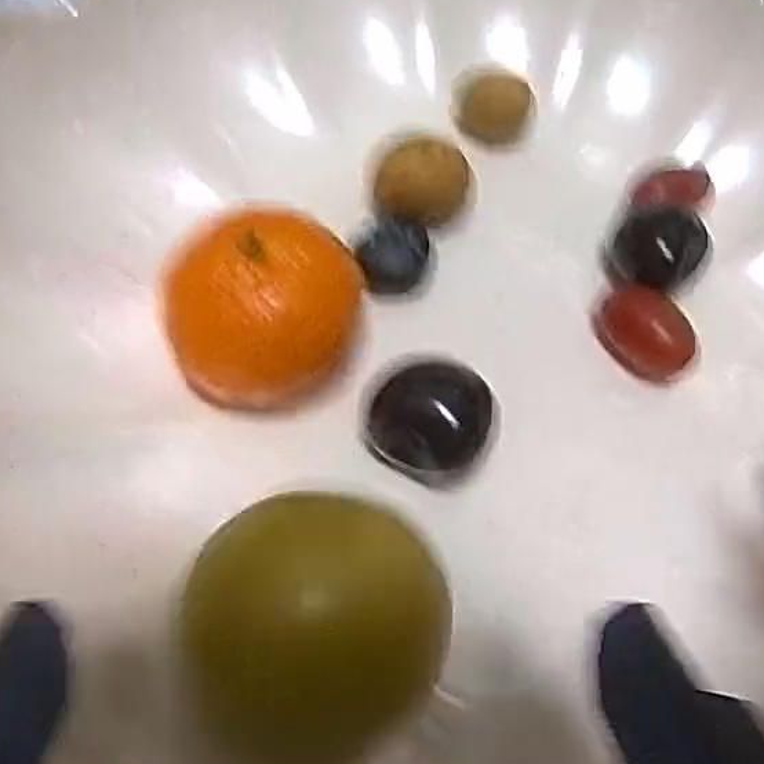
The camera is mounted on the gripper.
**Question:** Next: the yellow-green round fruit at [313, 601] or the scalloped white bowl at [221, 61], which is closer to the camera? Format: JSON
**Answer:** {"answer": "yellow-green round fruit"}

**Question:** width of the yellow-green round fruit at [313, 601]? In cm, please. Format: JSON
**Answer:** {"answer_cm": 4.6}

